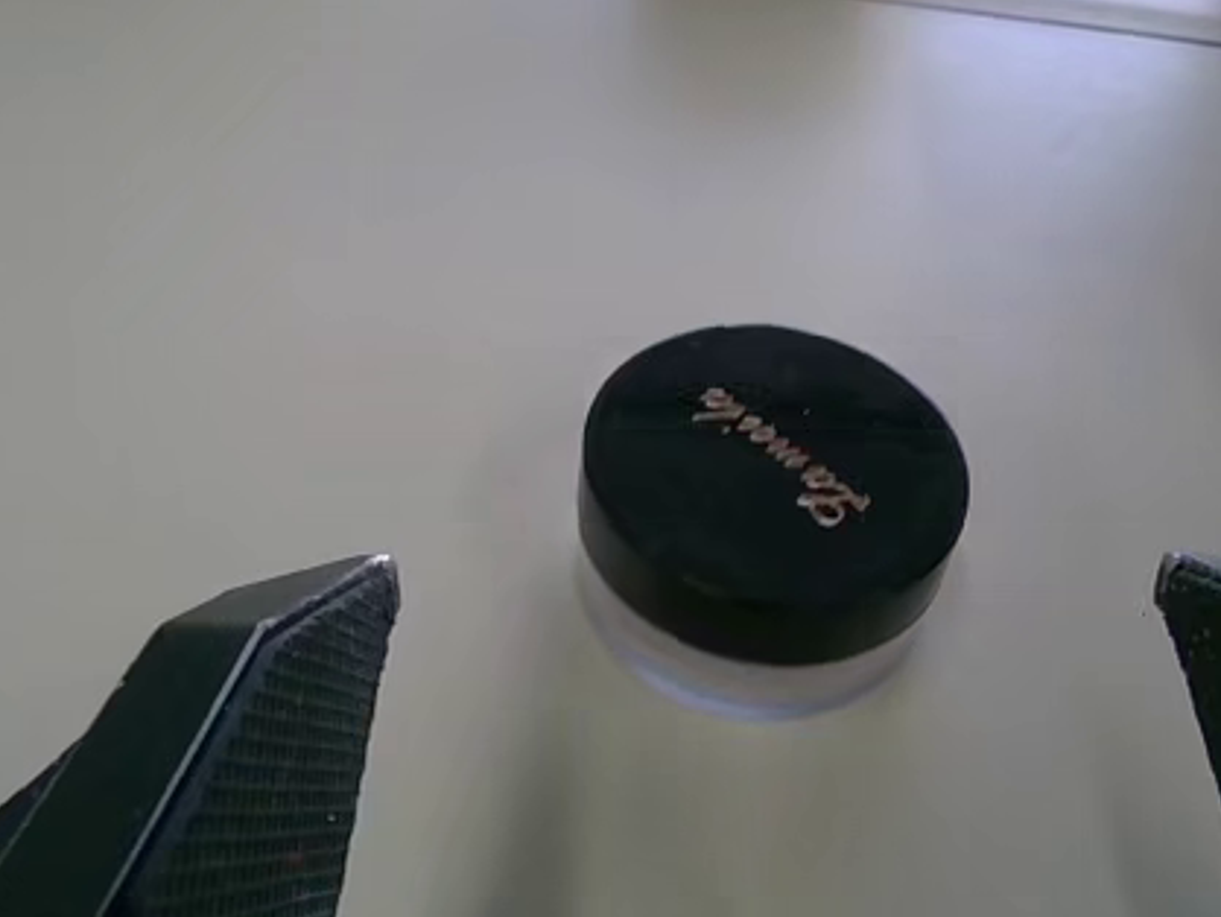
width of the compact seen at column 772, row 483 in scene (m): 0.048
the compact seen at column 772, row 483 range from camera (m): 0.153
